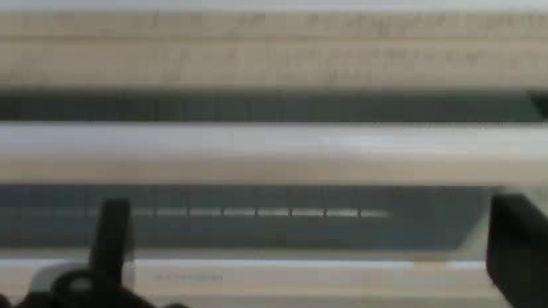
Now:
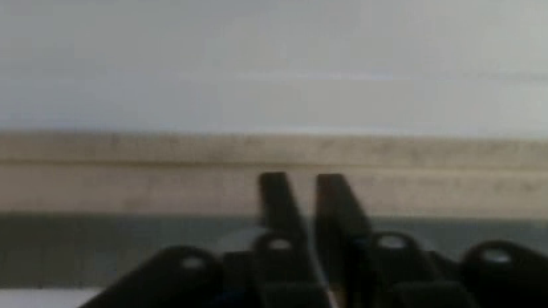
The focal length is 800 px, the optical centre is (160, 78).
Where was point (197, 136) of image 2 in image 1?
[215, 14]
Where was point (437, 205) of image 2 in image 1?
[402, 73]
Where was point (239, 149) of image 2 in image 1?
[247, 25]
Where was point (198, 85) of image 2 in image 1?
out of view
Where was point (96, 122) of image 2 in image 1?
[140, 5]
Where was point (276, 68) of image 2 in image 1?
out of view
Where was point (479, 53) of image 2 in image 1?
out of view
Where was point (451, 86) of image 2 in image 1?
out of view
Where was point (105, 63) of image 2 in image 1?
out of view
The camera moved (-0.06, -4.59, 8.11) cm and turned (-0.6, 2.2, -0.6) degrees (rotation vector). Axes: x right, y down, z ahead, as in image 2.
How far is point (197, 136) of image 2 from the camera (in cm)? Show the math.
In image 1: (215, 14)
Lens distortion: small
Without the rotation = (215, 14) rotated by (0.6, -2.2, 0.6) degrees = (185, 6)
Shift in y = 6 - 136 = -130 px
Pixels from centre = 6 - 78 = -72 px
Depth = (focal length × move down - pixels from centre × move ahead) / shift = (800 × (-4.59) - (-72) × 8.11) / (-130) = (-3672 - (-583.92)) / (-130) = -3088.08 / (-130) = 23.8 cm
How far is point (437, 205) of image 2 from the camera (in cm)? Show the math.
In image 1: (402, 73)
Lens distortion: small
Without the rotation = (402, 73) rotated by (0.6, -2.2, 0.6) degrees = (369, 67)
Shift in y = 67 - 205 = -138 px
Pixels from centre = 67 - 78 = -11 px
Depth = (focal length × move down - pixels from centre × move ahead) / shift = (800 × (-4.59) - (-11) × 8.11) / (-138) = (-3672 - (-89.21)) / (-138) = -3582.79 / (-138) = 26.0 cm
